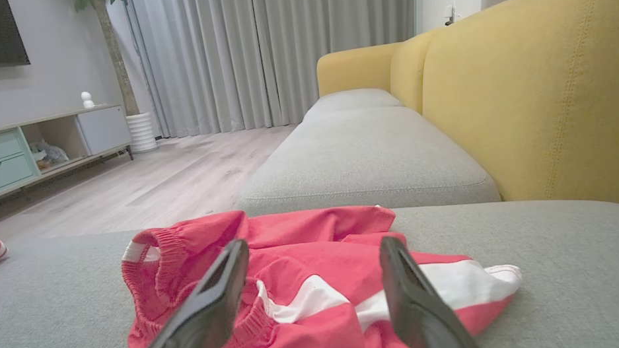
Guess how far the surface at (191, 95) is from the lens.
around 389 cm
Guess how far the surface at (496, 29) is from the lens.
around 77 cm
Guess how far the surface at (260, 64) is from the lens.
around 371 cm
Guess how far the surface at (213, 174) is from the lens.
around 220 cm
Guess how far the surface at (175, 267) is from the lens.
around 26 cm
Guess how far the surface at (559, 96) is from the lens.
around 53 cm
